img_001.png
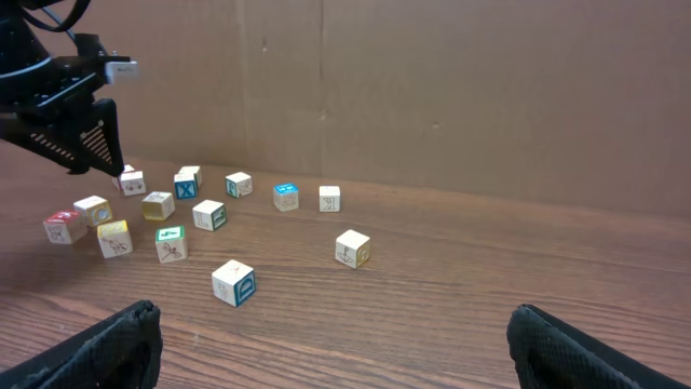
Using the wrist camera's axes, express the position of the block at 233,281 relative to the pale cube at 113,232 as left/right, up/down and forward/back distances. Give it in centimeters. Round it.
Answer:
right 16 cm; down 4 cm; back 7 cm
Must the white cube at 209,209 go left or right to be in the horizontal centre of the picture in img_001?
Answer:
right
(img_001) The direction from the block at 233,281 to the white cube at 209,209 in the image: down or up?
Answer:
up
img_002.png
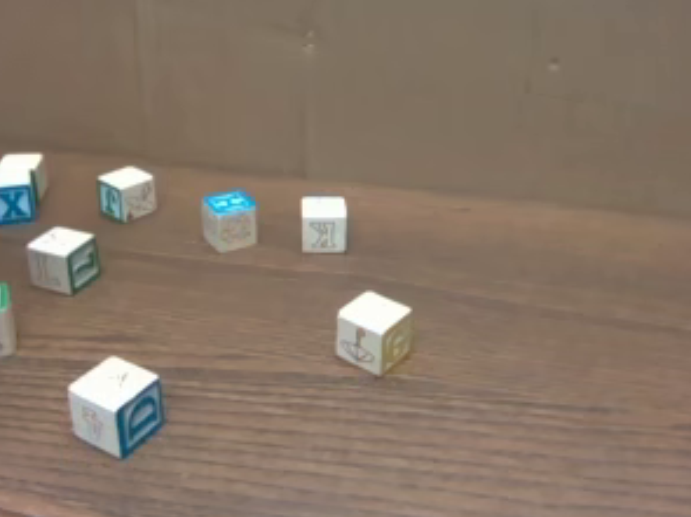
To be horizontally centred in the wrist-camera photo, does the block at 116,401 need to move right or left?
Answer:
right
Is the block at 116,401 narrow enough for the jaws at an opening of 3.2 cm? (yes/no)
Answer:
no
